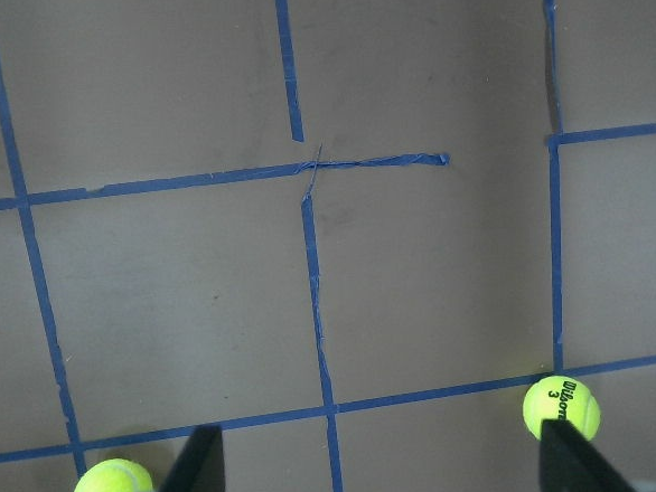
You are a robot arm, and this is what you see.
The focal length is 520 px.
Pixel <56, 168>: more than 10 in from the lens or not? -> yes
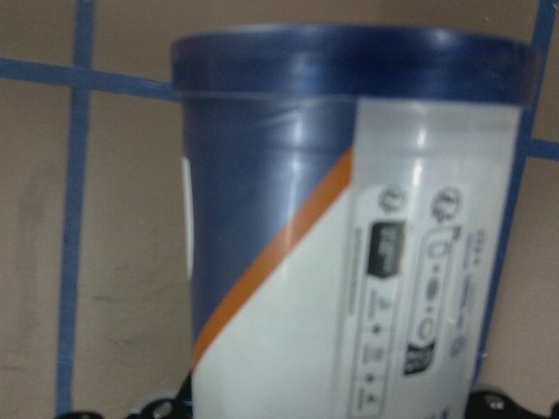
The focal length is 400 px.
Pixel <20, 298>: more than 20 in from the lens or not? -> no
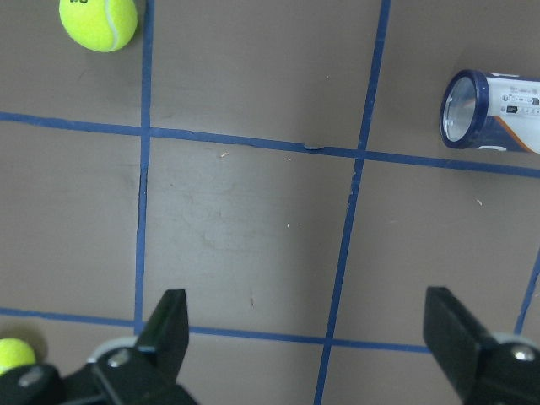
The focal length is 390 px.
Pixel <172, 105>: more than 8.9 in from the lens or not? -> yes
